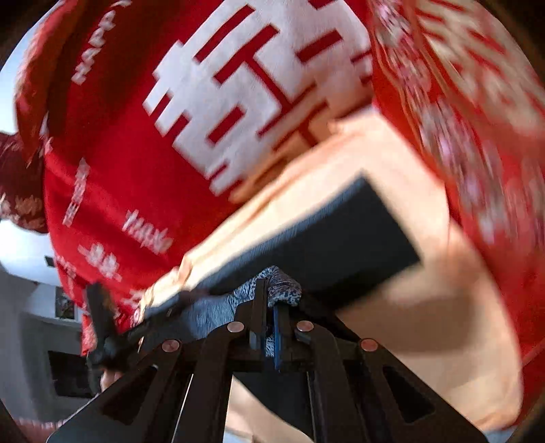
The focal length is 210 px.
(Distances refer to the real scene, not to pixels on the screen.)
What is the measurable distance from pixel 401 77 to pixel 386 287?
8.58 inches

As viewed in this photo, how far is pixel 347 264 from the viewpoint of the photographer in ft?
0.726

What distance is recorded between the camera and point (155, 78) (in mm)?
225

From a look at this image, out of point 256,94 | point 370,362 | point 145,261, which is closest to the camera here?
point 370,362

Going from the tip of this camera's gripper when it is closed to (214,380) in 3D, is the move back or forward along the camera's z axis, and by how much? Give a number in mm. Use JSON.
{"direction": "back", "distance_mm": 78}

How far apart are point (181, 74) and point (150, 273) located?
2.025ft

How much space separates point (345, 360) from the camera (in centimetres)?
6.1

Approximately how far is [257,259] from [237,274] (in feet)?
0.172

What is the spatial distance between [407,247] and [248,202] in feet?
0.969

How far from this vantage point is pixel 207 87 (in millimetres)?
237

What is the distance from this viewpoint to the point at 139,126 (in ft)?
0.936

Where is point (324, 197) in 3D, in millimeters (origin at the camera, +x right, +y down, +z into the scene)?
(76, -45, 269)

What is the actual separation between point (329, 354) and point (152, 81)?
0.383 meters

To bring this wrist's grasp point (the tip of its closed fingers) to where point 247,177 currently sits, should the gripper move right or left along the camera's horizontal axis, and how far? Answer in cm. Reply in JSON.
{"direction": "left", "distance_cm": 3.7}

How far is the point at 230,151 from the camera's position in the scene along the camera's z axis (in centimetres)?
31.3

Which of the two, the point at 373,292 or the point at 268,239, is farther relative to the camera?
the point at 268,239

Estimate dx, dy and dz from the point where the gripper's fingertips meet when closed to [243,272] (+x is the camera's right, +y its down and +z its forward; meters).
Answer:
(-0.040, 0.031, 0.210)

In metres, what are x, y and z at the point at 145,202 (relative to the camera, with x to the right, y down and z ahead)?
(-0.270, -0.064, 0.406)

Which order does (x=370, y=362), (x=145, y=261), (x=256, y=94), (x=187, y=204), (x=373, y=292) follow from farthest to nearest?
(x=145, y=261), (x=187, y=204), (x=256, y=94), (x=373, y=292), (x=370, y=362)

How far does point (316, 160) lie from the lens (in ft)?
0.968

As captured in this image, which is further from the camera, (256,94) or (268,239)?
(268,239)

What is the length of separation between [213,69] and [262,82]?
0.241 feet

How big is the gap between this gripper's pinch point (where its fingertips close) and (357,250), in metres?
0.133

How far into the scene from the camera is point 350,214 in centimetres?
23.5

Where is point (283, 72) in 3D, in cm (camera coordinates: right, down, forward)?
(2.1, -21.0, 21.9)

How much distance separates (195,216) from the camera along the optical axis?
425 mm
